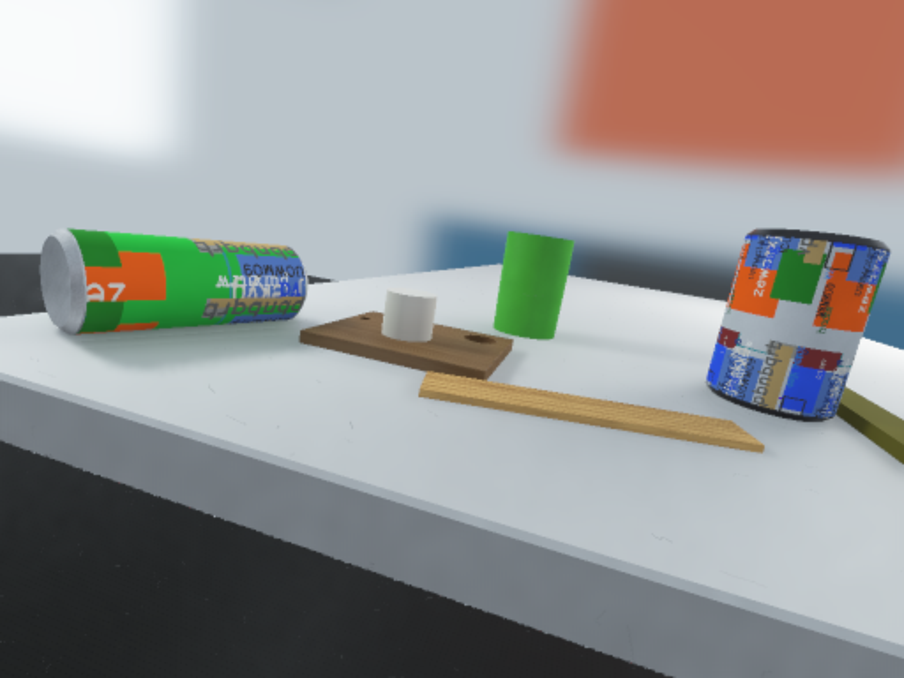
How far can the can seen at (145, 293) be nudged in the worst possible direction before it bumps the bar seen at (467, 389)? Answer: 4.7 in.
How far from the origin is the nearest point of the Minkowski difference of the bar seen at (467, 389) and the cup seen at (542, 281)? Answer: 6.3 in.
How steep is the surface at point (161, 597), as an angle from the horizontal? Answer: 0°.
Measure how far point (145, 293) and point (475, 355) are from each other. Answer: 7.2 in.
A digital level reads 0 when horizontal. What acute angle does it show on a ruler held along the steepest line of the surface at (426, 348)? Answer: 2°.
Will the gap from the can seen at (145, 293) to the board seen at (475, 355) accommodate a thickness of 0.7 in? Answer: Yes.
